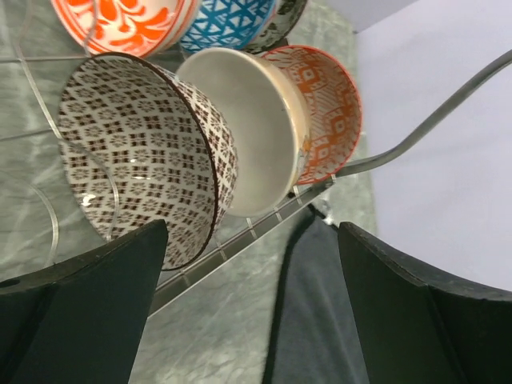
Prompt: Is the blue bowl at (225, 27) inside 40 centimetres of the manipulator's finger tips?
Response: yes

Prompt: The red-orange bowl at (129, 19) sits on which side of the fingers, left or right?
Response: In the photo, the red-orange bowl at (129, 19) is found to the left of the gripper.

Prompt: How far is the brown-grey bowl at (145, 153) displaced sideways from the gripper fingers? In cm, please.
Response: The left-right offset of the brown-grey bowl at (145, 153) with respect to the end effector is 7.5 centimetres to the left.

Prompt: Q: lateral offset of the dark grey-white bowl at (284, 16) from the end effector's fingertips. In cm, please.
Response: Lining my fingers up with the dark grey-white bowl at (284, 16) takes a sideways move of 2.1 centimetres to the right.

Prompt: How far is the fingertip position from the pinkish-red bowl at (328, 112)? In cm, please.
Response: Measured from the fingertips, the pinkish-red bowl at (328, 112) is 18.0 centimetres away.

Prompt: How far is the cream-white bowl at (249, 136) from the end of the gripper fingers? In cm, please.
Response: Straight-line range from the fingertips to the cream-white bowl at (249, 136): 8.9 centimetres.

